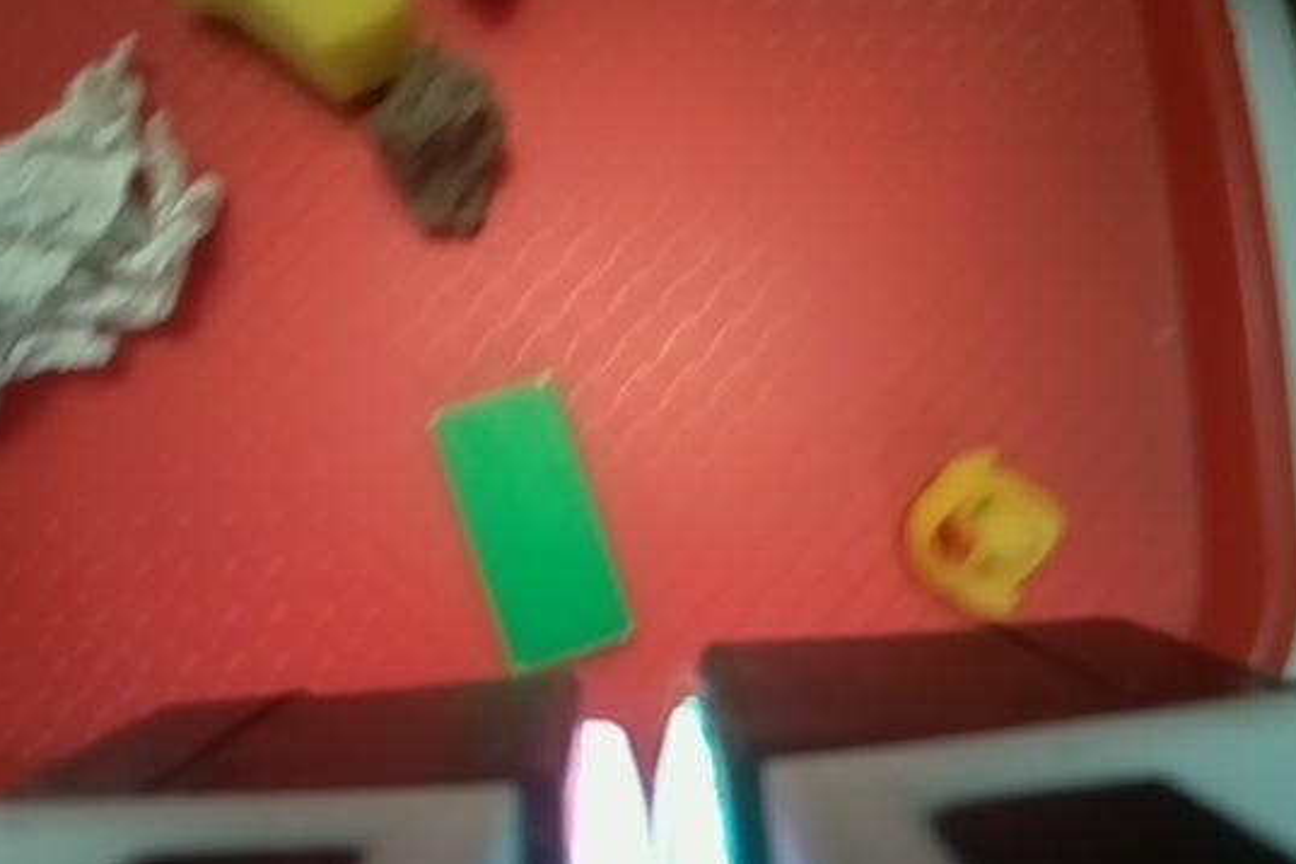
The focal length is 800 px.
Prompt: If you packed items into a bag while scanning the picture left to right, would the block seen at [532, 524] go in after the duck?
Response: no

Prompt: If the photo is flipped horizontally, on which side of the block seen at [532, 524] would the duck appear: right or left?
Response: left

